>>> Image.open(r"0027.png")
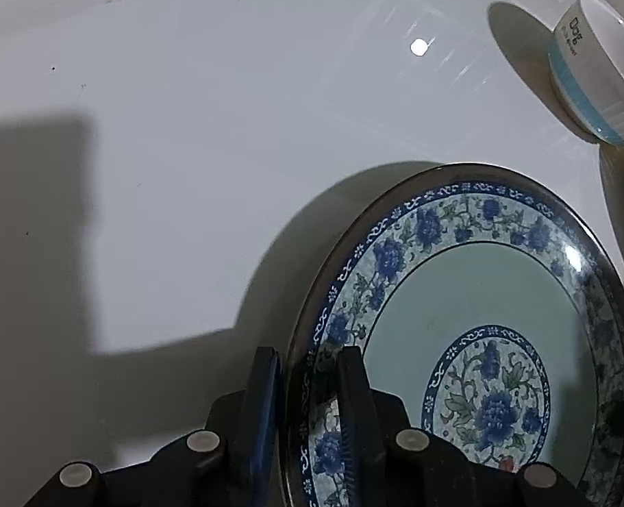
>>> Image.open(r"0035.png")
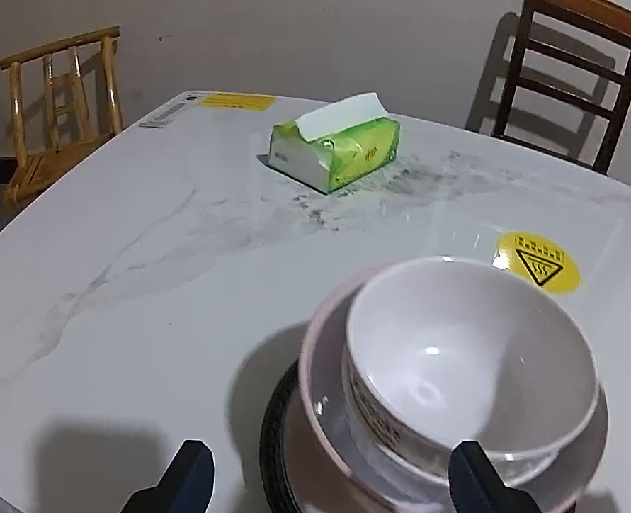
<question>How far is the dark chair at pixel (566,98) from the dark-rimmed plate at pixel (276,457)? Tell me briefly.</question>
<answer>Estimated: 1142 mm.</answer>
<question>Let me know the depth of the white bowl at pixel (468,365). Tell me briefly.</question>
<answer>218 mm.</answer>
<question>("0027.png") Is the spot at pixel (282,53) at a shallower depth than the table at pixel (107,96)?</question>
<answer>no</answer>
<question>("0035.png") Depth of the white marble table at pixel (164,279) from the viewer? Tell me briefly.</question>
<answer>Roughly 371 mm from the viewpoint.</answer>
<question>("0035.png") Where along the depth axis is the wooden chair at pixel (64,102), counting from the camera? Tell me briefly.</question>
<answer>1263 mm, roughly.</answer>
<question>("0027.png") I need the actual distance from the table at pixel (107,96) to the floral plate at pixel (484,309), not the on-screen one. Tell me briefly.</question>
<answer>roughly 172 mm</answer>
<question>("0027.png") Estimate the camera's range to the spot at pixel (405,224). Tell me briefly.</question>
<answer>Somewhere near 148 mm.</answer>
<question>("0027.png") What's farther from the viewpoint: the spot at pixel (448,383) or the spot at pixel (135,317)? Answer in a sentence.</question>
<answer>The spot at pixel (448,383) is further away.</answer>
